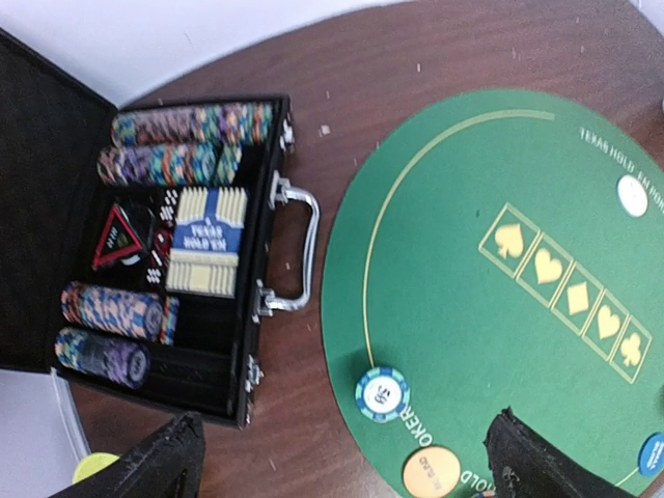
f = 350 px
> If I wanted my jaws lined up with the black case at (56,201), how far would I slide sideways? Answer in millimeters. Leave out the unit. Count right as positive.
-281
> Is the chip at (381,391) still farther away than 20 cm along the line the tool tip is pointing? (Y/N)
N.
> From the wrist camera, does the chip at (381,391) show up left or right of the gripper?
right
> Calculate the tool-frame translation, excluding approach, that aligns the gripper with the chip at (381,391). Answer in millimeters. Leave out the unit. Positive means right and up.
[26, -104]
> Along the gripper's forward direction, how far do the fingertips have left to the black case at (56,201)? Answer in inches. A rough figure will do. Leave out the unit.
7
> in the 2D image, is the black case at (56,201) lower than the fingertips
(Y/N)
N.
